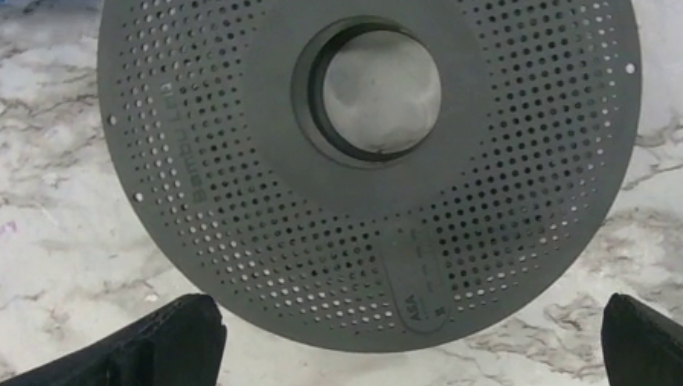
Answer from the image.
Prompt: At what distance from the camera does the spot at x=302, y=128 appear, in cm? Roughly is fine.
Response: 25 centimetres

Prompt: Can you tell if the spot at x=63, y=385 is more than 4 centimetres away from the camera? Write 1 for yes and 0 for no.
Response: 1

Prompt: Which is closer to where the photo was taken from, the spot at x=339, y=84 or the spot at x=543, y=6?
Response: The spot at x=543, y=6

Prompt: Say the depth of the spot at x=284, y=28. I need it in cm. Roughly is fine.
Response: 24 centimetres

Prompt: From where this photo was taken, how far away is the spot at x=31, y=86, in cm? Roughly is fine.
Response: 34 centimetres

Prompt: What distance is there between the spot at x=63, y=385 and the spot at x=302, y=128, in cm? Roughly is fine.
Response: 17 centimetres

